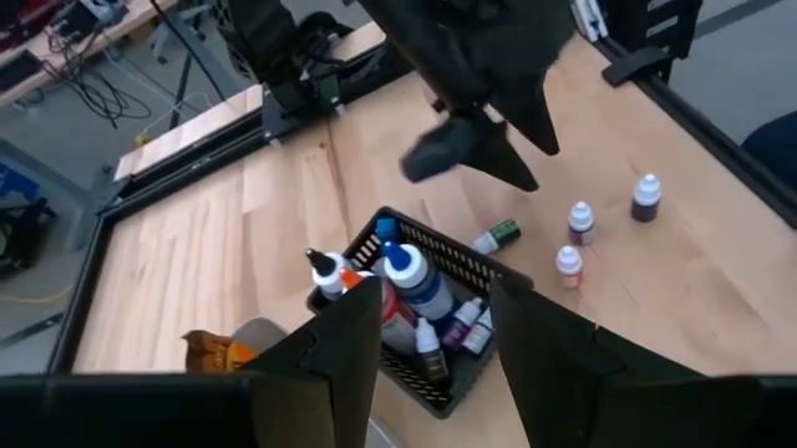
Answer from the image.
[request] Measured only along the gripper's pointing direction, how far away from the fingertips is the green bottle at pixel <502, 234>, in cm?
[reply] Close to 23.2 centimetres.
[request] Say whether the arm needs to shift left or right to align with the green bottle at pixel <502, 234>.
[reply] Going by the photo, right.
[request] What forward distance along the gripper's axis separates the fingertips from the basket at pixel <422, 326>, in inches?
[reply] 6.5 inches.
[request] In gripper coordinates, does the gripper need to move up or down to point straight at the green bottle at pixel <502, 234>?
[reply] Go down.
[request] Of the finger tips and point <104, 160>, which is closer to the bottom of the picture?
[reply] The finger tips are nearer the bottom of the picture than point <104, 160>.
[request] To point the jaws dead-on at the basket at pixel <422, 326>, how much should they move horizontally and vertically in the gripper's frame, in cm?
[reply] Go 0.5 centimetres to the right and 12.0 centimetres down.
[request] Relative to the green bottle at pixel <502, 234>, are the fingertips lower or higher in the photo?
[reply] The fingertips are lower in the photo.
